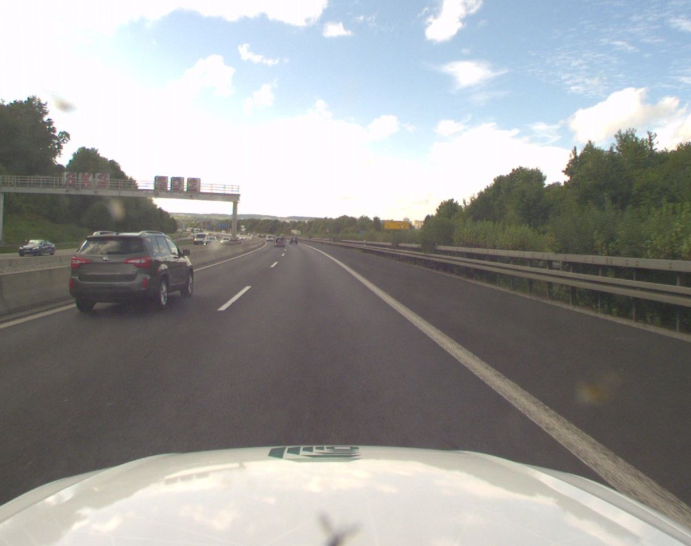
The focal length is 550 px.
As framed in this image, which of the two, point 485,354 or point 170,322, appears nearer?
point 485,354

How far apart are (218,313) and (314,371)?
552 cm

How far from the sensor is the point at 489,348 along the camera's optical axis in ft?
25.5

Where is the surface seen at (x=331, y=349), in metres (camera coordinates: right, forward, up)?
(-0.23, 7.72, -1.02)

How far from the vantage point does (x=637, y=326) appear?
9.81 metres

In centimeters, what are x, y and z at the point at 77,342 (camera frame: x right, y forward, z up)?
(-411, 820, -102)

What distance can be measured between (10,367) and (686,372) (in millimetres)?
7879

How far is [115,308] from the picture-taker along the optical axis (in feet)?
33.0

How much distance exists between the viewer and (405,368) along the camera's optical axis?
6.58m

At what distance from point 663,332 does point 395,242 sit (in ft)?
97.5

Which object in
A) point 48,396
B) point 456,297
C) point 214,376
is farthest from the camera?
point 456,297

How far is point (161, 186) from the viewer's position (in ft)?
206

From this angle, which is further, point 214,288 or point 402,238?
point 402,238

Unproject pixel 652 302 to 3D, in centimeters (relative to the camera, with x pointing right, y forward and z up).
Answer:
(578, 1109, -51)

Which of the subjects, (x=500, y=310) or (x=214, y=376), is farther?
(x=500, y=310)

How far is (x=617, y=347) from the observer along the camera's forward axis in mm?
7859

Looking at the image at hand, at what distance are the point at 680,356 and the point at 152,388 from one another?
643 cm

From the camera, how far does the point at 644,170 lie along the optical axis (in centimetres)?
5404

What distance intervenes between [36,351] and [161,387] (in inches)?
118

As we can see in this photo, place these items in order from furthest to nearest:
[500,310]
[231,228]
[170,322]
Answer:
[231,228] → [500,310] → [170,322]

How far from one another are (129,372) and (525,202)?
66.7 meters

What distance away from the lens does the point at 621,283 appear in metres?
11.3

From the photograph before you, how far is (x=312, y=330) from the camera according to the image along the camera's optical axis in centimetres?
929
